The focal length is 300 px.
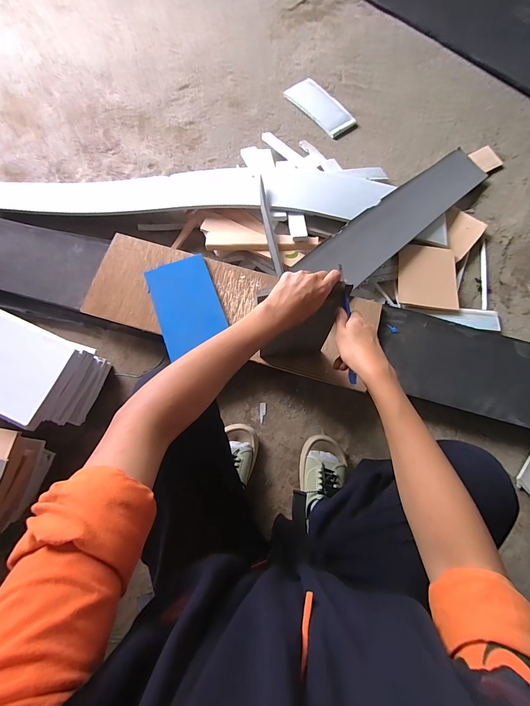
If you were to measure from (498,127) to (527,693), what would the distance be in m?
1.41

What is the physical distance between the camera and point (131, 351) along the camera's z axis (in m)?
0.76

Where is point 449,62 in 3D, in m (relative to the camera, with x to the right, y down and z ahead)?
(0.668, -1.055, 1.099)

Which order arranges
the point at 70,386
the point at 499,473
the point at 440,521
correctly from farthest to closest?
the point at 70,386, the point at 499,473, the point at 440,521

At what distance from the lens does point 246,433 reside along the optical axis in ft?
2.23

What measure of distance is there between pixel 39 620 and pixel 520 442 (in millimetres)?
903

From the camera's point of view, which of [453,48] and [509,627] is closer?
[509,627]

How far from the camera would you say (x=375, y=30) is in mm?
1150

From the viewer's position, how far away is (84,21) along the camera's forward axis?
109.9 centimetres

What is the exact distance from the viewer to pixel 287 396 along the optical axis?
0.75 m

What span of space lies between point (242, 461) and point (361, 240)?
23.63 inches

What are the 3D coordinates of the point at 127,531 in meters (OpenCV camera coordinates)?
(-0.090, 0.118, 0.200)

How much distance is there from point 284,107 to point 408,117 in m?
0.42

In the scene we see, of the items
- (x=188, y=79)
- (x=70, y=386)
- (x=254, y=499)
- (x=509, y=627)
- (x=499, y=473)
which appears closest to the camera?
(x=509, y=627)

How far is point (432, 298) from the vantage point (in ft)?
2.63

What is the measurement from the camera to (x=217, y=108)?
0.99m

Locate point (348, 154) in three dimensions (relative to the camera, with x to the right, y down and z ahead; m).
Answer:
(0.266, -0.635, 0.970)

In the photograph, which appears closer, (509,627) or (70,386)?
(509,627)

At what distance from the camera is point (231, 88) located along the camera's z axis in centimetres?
102.3

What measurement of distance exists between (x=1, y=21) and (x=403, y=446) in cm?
189.2

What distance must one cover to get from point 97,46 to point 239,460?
1.46 meters

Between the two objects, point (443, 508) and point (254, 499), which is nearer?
point (443, 508)

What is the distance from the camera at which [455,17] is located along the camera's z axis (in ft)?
3.79
